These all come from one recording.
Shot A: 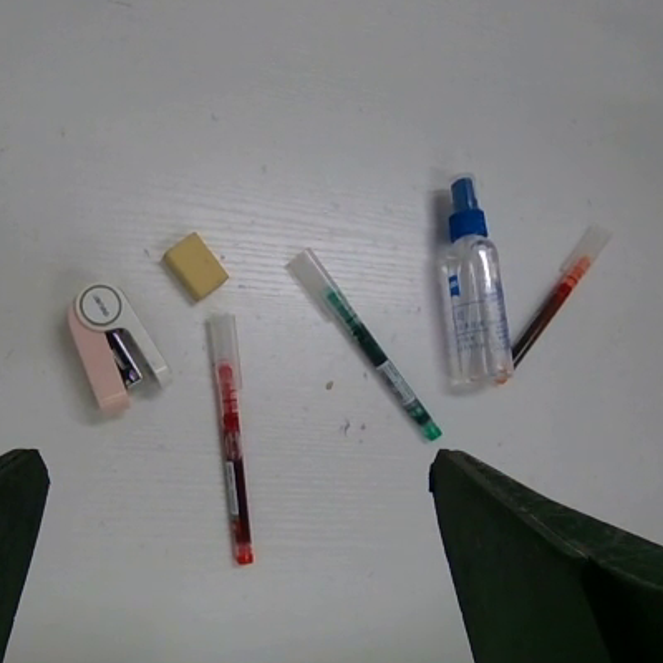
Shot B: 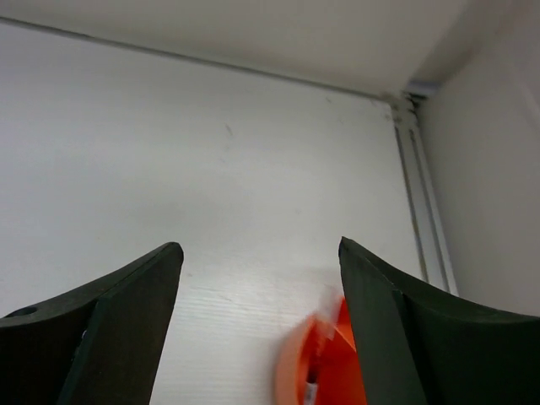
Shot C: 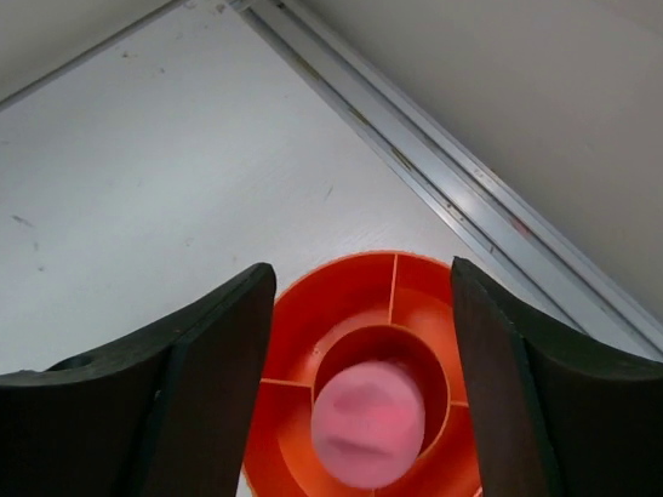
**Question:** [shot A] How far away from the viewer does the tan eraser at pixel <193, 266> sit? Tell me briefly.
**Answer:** It's 35.8 centimetres away.

